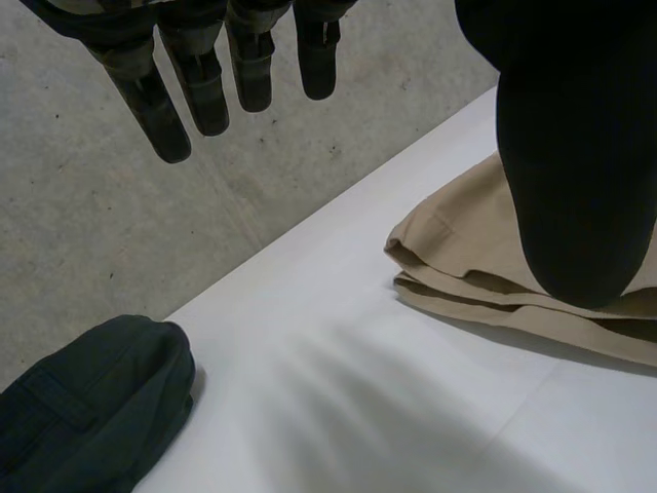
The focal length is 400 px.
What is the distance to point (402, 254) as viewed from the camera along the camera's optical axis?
0.335 meters

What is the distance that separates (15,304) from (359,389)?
52.8 centimetres

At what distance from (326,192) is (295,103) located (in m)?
0.164

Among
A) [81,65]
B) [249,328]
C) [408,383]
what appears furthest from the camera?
[81,65]

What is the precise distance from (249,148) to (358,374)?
493 mm

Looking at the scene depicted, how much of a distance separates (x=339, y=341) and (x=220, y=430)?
0.351 ft

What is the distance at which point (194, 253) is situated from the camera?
2.101 ft

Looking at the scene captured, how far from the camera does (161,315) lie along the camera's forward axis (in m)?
0.626

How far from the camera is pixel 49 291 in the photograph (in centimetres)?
55.6

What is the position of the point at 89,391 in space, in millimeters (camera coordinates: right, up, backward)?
(-166, -98, -276)

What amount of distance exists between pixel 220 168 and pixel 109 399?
436mm

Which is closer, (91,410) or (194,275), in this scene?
(91,410)

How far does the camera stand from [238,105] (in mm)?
647

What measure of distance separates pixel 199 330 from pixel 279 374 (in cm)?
22.0

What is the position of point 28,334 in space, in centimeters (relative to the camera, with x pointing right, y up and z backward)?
(-41.4, -11.6, -54.9)

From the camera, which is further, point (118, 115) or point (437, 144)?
point (437, 144)

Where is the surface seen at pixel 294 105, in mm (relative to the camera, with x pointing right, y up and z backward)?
(-61, 249, -692)

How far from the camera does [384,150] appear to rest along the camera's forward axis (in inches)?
30.83

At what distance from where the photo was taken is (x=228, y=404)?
12.33 inches

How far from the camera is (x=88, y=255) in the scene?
0.573m

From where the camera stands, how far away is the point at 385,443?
211 millimetres

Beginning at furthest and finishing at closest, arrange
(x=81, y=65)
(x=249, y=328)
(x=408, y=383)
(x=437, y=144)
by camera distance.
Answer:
(x=437, y=144)
(x=81, y=65)
(x=249, y=328)
(x=408, y=383)
